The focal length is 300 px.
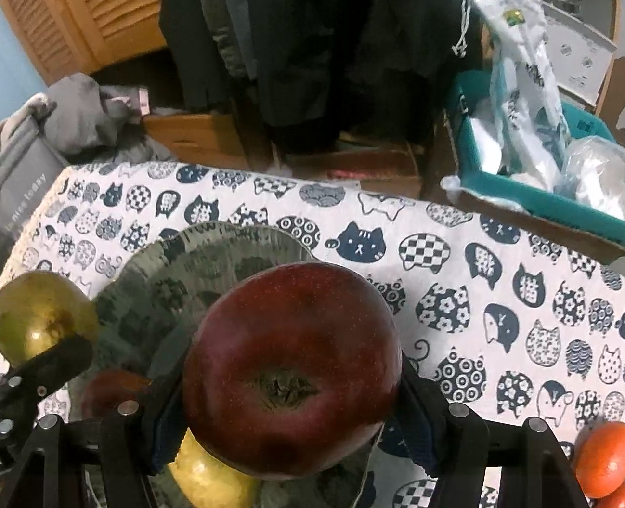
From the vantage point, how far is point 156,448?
0.059 meters

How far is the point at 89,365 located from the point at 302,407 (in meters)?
0.112

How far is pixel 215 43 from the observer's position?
0.362 meters

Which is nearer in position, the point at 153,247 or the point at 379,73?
the point at 153,247

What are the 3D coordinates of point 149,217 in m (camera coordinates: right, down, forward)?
(-0.176, -0.042, 0.287)

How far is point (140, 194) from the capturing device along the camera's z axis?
0.298 meters

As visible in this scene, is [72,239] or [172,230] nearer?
[172,230]

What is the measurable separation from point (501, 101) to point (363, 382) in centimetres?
40.3

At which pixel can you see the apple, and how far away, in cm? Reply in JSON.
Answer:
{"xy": [292, 367], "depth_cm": 7.5}

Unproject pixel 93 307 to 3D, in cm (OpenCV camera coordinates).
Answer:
(-11.8, 2.7, 12.7)

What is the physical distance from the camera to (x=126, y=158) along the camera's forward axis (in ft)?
2.121

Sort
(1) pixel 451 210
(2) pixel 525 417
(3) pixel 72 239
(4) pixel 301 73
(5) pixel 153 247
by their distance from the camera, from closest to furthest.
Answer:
(2) pixel 525 417, (1) pixel 451 210, (5) pixel 153 247, (3) pixel 72 239, (4) pixel 301 73

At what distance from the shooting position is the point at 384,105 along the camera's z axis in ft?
1.542

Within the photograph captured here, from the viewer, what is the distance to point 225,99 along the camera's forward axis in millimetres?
454

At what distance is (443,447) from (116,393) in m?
0.195

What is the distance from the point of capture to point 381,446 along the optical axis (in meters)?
0.151

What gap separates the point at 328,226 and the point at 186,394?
0.185 m

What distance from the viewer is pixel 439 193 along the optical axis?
412 millimetres
